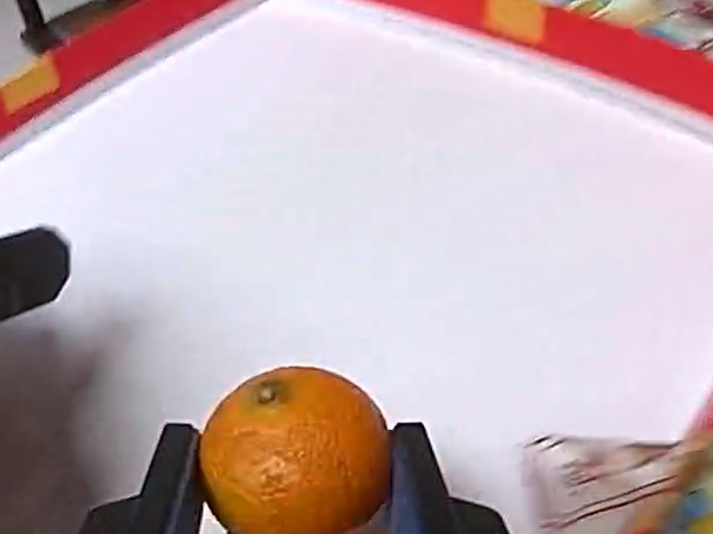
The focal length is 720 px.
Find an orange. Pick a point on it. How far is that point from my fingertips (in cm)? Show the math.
Where the fingertips would meet: pixel (294, 465), depth ≈ 12.9 cm
Orange: pixel (293, 453), depth ≈ 10.5 cm
Ahead = object depth − fingertip depth = 10.5 − 12.9 = -2.4 cm
Right of the fingertips ≈ 0.0 cm
Down from the fingertips ≈ -0.9 cm
Straight-line distance = √(ahead² + right² + down²) = √((-2.4)² + 0.0² + (-0.9)²) = 2.6 cm
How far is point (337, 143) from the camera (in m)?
0.232
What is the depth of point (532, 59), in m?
0.241
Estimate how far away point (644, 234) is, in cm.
18.2
